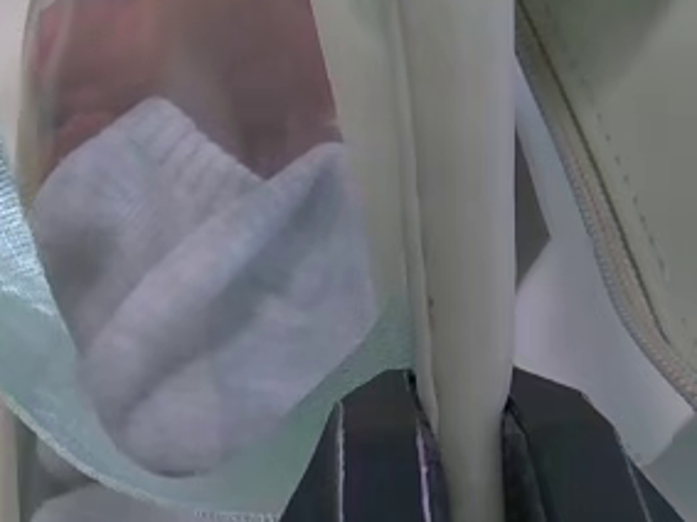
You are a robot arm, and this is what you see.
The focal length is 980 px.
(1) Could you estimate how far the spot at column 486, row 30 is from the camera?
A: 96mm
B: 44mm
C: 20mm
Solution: A
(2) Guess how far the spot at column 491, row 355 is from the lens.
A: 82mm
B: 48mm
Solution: A
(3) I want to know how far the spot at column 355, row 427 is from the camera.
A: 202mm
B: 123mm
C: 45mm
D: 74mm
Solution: D
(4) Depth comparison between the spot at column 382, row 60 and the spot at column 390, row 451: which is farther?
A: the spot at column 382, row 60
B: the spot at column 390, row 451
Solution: A
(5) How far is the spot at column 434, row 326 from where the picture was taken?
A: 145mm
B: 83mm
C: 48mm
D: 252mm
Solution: B
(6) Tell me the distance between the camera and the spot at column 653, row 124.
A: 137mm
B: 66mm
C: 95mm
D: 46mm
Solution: A
